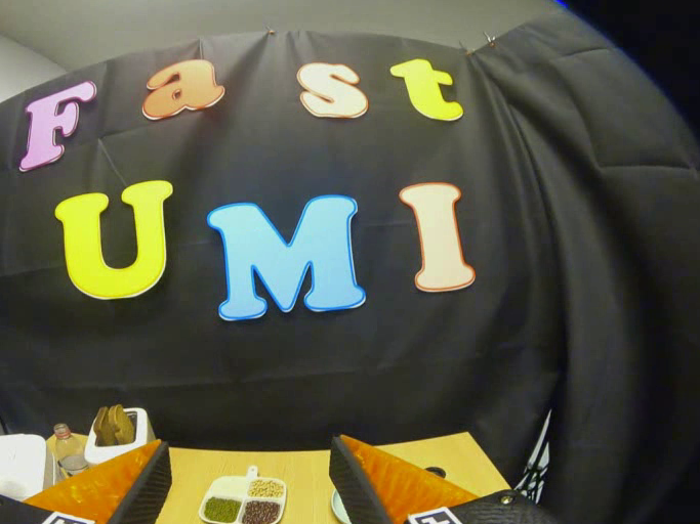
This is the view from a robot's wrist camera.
Query: For the log: distance between the spot at 335,346 and the spot at 356,386 (metres)? Format: JSON
Result: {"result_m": 0.130}
Query: If I'm looking through this camera, how far away is the spot at 335,346 (metres)? Format: JSON
Result: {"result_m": 0.759}
Query: Find the distance between the spot at 224,393 and the camera. (in metres) Format: JSON
Result: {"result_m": 0.690}
Query: Calculate the distance from the spot at 368,284 to the spot at 304,232. (in metres) Format: JSON
Result: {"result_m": 0.202}
Query: How far is the spot at 368,284 from where the picture was taken (metres)? Format: JSON
Result: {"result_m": 0.787}
Query: How much distance separates the camera from the spot at 304,232 (metres)? Format: JSON
Result: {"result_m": 0.761}
Query: At what distance from the camera does the spot at 114,279 appear (metres)? Format: JSON
Result: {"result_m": 0.633}
Query: How much is the distance from the spot at 114,279 to the spot at 375,331 (metres)? Format: JSON
Result: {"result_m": 0.652}
